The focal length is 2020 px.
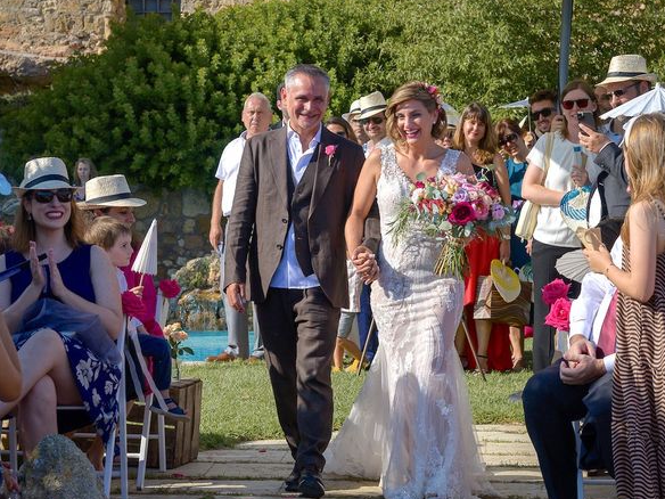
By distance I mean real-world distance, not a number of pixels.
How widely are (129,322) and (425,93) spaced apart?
76.0 inches

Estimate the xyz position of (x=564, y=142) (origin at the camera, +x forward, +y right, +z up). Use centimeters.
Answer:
(1267, 145, 67)

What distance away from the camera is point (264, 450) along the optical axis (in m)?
12.0

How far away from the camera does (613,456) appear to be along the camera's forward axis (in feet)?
26.0

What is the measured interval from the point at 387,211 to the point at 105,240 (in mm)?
1587

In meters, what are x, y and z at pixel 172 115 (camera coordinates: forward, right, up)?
(27.61, -2.18, 1.82)

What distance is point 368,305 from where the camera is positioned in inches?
641

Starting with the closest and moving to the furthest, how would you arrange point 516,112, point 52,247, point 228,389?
1. point 52,247
2. point 228,389
3. point 516,112

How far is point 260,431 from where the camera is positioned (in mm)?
12783

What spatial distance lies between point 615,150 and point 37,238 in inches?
122

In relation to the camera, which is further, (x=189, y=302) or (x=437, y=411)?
(x=189, y=302)

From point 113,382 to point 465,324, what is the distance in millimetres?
7462

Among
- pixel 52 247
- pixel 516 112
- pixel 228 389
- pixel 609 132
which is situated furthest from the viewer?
pixel 516 112

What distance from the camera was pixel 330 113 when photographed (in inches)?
1077

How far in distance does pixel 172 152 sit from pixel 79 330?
1844cm

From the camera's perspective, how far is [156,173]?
1093 inches

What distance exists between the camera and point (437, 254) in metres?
10.2

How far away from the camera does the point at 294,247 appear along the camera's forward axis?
1026cm

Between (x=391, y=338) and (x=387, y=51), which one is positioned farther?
(x=387, y=51)

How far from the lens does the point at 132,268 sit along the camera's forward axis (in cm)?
1119

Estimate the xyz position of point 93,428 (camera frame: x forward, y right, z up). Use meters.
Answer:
(10.86, -1.28, -0.96)

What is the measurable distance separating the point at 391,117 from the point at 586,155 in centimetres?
240

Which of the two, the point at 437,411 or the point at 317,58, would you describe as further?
the point at 317,58
